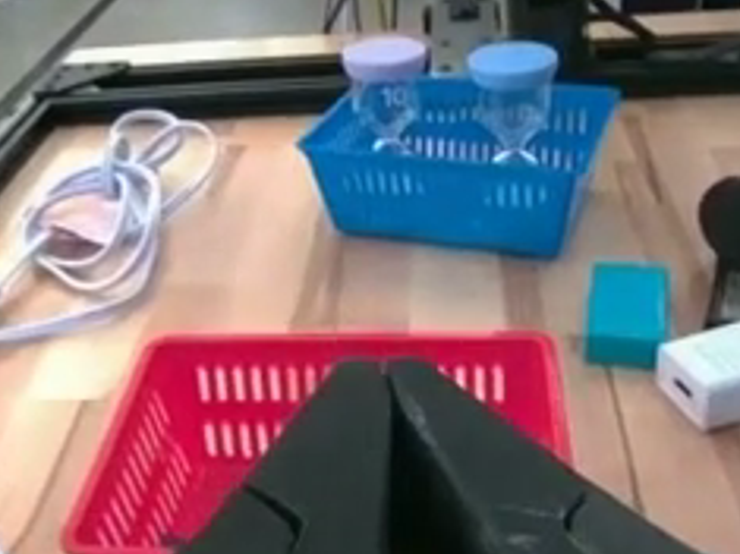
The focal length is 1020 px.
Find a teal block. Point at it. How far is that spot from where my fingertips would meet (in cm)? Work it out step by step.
Where the fingertips would meet: pixel (390, 399), depth: about 11.0 cm
Teal block: pixel (625, 288), depth: about 46.7 cm
Forward = object depth - fingertip depth = 46.7 - 11.0 = 35.7 cm
Right of the fingertips: about 14.1 cm
Down from the fingertips: about 1.2 cm
Straight-line distance = sqrt(forward^2 + right^2 + down^2) = sqrt(35.7^2 + 14.1^2 + 1.2^2) = 38.4 cm
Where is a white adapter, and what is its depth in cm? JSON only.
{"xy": [738, 373], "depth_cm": 39.5}
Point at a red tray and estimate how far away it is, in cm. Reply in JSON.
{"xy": [212, 398], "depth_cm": 39.8}
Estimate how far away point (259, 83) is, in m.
0.753
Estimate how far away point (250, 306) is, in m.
0.516
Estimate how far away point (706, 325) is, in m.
0.452
